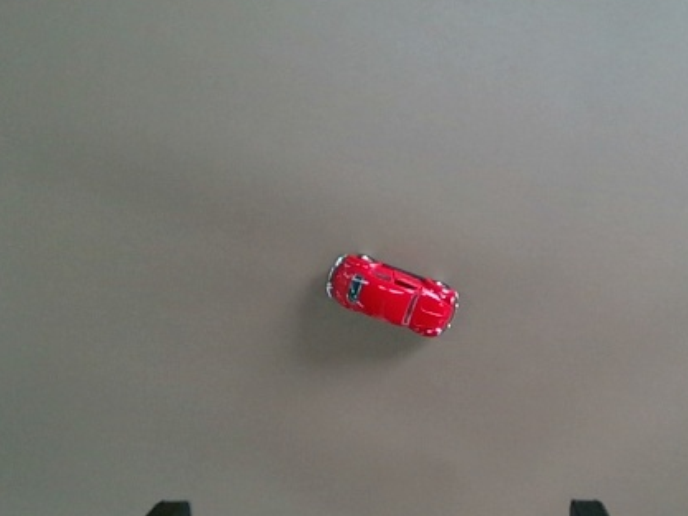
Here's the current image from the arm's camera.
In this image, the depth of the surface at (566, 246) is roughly 0.540 m.
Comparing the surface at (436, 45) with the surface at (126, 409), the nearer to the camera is the surface at (436, 45).
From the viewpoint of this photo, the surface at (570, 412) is 0.576 m away.
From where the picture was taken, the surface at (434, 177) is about 0.537 m away.
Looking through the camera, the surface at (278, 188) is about 0.550 m away.
